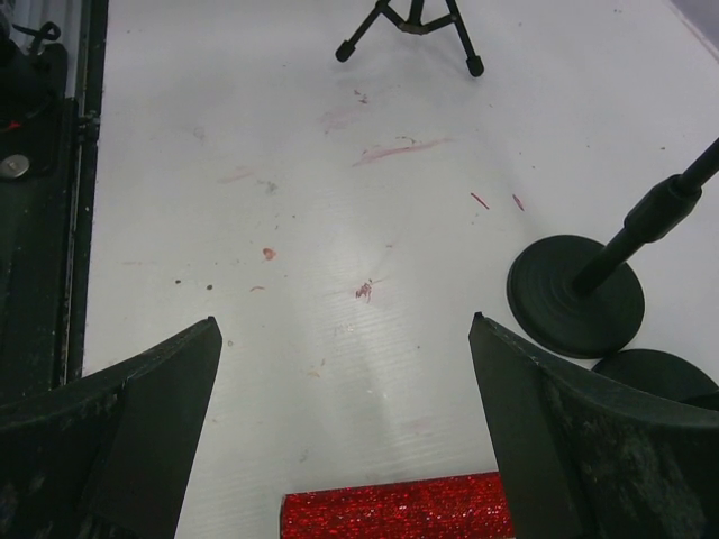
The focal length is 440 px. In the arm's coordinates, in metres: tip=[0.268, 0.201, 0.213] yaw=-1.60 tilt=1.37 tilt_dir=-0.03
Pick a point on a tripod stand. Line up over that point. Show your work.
Tripod stand: pixel (412, 25)
Spot straight below the gripper: (349, 428)
Gap right in the picture ≈ 0.066 m
Gap up in the picture ≈ 0.411 m
Picture right, in the arm's axes = (cos(yaw), sin(yaw)) = (cos(-1.60), sin(-1.60)) = (-0.029, -1.000)
Picture up, in the arm's axes = (-sin(yaw), cos(yaw)) = (1.000, -0.029)
Move = gap right × picture right + gap up × picture up = 0.066 × (-0.029, -1.000) + 0.411 × (1.000, -0.029) = (0.409, -0.078) m
New position = tip + move = (0.268, 0.201) + (0.409, -0.078) = (0.677, 0.123) m
Length of the move = √(0.409² + (-0.078)²) = 0.416 m
Already lined up (within 0.02 m)? 0.416 ≥ 0.02, so no
